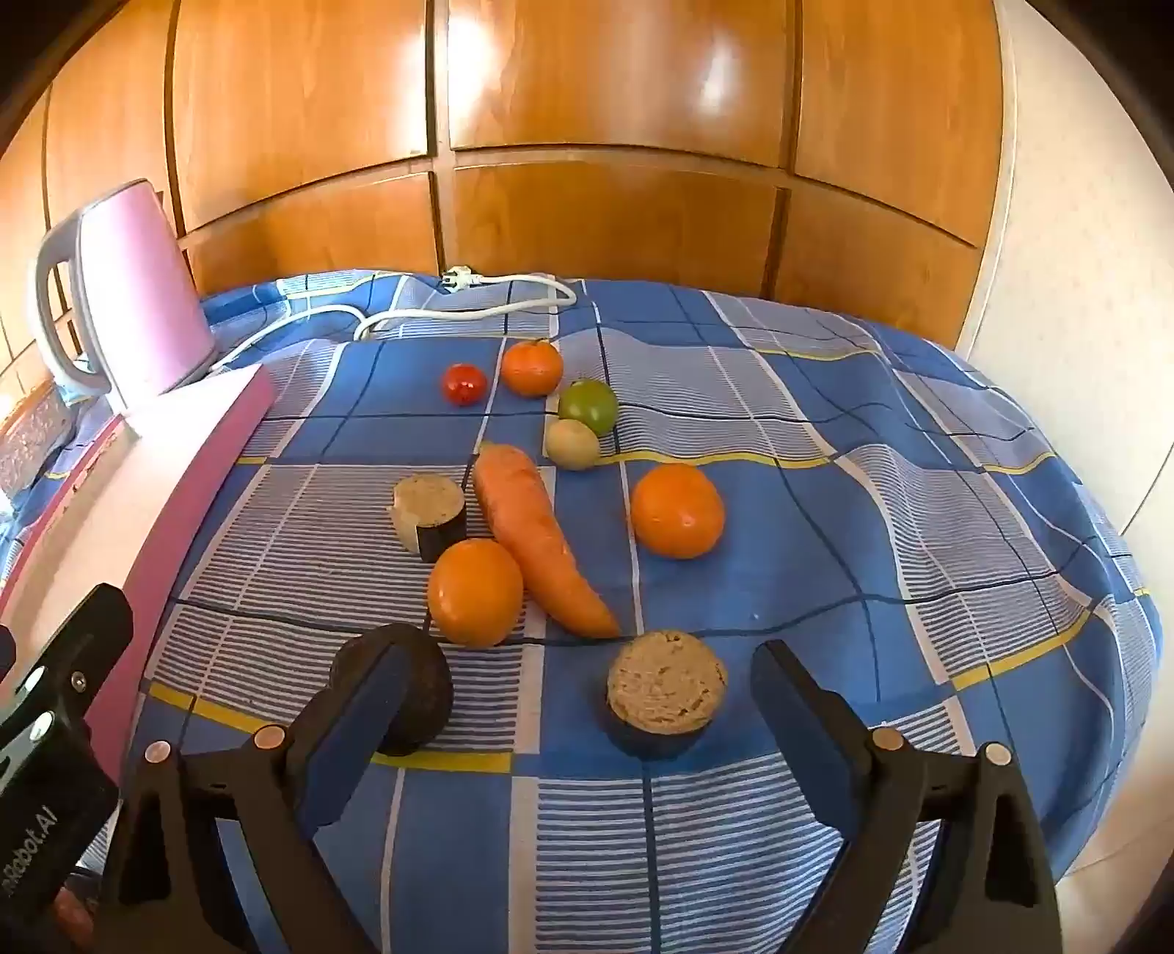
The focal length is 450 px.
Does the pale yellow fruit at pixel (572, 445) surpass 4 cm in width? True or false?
False.
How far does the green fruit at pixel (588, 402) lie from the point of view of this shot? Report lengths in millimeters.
It's 237 mm away.
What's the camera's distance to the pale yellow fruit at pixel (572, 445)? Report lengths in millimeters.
It's about 222 mm away.
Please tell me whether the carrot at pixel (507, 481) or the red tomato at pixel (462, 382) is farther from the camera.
the red tomato
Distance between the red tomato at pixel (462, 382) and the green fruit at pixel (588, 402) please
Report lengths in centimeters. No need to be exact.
Somewhere around 8 cm.
